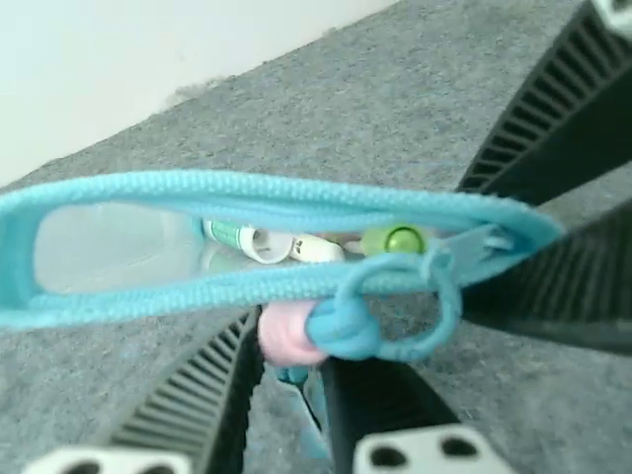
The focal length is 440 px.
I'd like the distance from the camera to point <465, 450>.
It's about 7.1 centimetres away.
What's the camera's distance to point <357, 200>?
The camera is 9.9 centimetres from point <357, 200>.
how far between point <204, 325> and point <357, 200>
16.7 centimetres
